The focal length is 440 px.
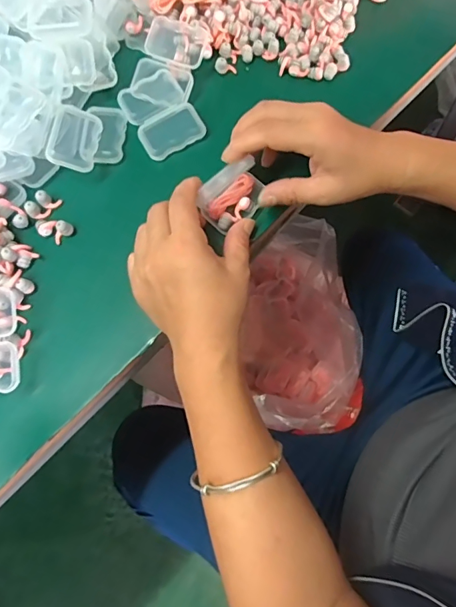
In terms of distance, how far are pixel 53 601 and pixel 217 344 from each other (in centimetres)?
91.4

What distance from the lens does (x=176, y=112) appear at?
39.1cm

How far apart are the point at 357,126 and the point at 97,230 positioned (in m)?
0.235

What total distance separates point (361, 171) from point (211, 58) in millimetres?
205

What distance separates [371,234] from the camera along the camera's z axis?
635 millimetres

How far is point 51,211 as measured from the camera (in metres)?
0.385

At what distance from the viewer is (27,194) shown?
0.386 meters

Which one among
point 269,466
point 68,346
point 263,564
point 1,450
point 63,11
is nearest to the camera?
point 263,564

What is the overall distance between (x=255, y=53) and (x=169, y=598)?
1.000m

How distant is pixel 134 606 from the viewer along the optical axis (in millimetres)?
908

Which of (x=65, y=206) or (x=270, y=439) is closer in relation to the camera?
(x=270, y=439)

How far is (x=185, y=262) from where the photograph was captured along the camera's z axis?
0.302 m

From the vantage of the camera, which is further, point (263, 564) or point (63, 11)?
point (63, 11)

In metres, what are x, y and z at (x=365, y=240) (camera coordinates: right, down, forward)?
(0.207, -0.094, 0.634)

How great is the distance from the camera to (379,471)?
368mm

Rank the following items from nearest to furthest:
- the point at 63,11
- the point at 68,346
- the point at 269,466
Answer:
the point at 269,466, the point at 68,346, the point at 63,11

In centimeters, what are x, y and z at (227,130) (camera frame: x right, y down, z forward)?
(0.1, -15.7, 39.8)

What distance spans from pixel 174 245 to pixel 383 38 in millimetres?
350

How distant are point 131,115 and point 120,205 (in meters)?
0.080

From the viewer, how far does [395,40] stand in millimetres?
454

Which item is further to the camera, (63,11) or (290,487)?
(63,11)

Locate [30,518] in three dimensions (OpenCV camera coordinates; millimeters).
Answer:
(-415, 460, 970)

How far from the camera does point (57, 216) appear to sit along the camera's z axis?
38.6cm
